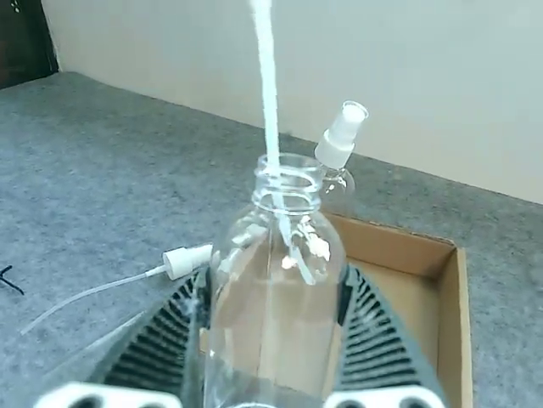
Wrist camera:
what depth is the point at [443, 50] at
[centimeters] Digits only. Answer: 39.0
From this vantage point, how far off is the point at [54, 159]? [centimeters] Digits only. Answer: 44.8
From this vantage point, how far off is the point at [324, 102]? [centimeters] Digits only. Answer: 48.1
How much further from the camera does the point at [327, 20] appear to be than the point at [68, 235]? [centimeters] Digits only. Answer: 8.6
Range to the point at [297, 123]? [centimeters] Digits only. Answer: 51.4
